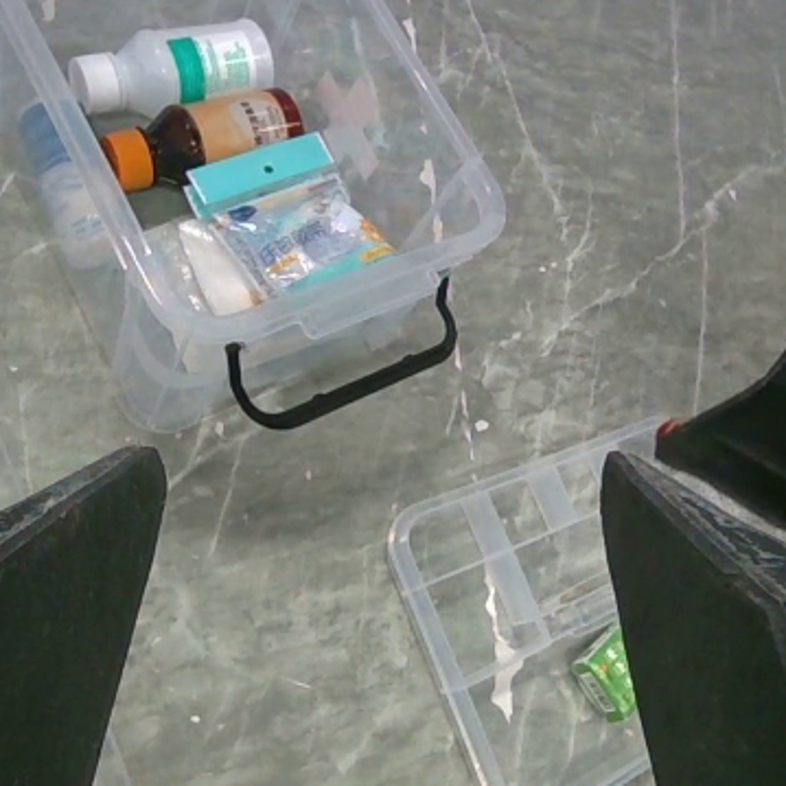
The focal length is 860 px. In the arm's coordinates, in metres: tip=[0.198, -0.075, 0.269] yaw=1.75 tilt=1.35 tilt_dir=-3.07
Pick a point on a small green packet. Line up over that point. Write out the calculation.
Small green packet: pixel (603, 671)
Going straight down, the gripper lands at: (163, 656)
Error right in the image ≈ 0.209 m
Error up in the image ≈ 0.003 m
Image right, in the arm's axes = (cos(yaw), sin(yaw)) = (cos(1.75), sin(1.75)) = (-0.178, 0.984)
Image up, in the arm's axes = (-sin(yaw), cos(yaw)) = (-0.984, -0.178)
Move = error right × image right + error up × image up = 0.209 × (-0.178, 0.984) + 0.003 × (-0.984, -0.178) = (-0.040, 0.205) m
Goal = tip + move = (0.198, -0.075) + (-0.040, 0.205) = (0.158, 0.130) m
Length of the move = √((-0.040)² + 0.205²) = 0.209 m
Lined up already (within 0.02 m)? 0.209 ≥ 0.02, so no
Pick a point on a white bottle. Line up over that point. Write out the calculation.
White bottle: pixel (185, 64)
Going straight down, the gripper lands at: (163, 656)
Error right in the image ≈ -0.035 m (measured parallel to the ground, though from here the point appears right of the landing spot)
Error up in the image ≈ 0.281 m
Image right, in the arm's axes = (cos(yaw), sin(yaw)) = (cos(1.75), sin(1.75)) = (-0.178, 0.984)
Image up, in the arm's axes = (-sin(yaw), cos(yaw)) = (-0.984, -0.178)
Move = error right × image right + error up × image up = -0.035 × (-0.178, 0.984) + 0.281 × (-0.984, -0.178) = (-0.270, -0.084) m
Goal = tip + move = (0.198, -0.075) + (-0.270, -0.084) = (-0.072, -0.159) m
Length of the move = √((-0.270)² + (-0.084)²) = 0.283 m
Lined up already (within 0.02 m)? 0.283 ≥ 0.02, so no
